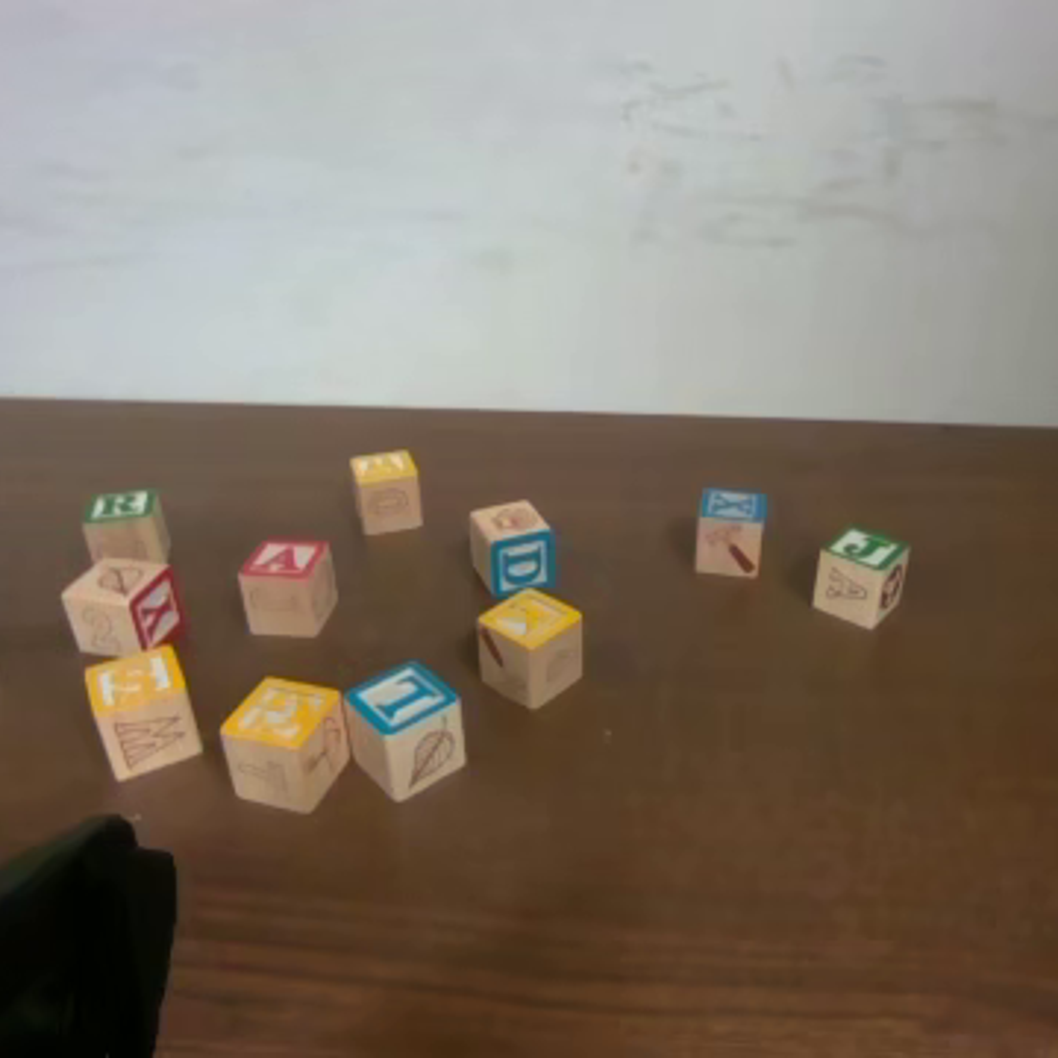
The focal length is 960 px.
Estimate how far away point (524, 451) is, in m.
0.585
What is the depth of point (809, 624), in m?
0.434
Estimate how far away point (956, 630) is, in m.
0.432
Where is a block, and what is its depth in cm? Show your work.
Location: (283, 733)
Edges: (220, 733), (348, 756)
Span in the image = √((348 - 220)² + (756 - 733)²) = 130 px
Physical span ≈ 4.4 cm
Distance from the camera = focal length · physical span / span in the image = 960 · 4.4 / 130 = 32.5 cm
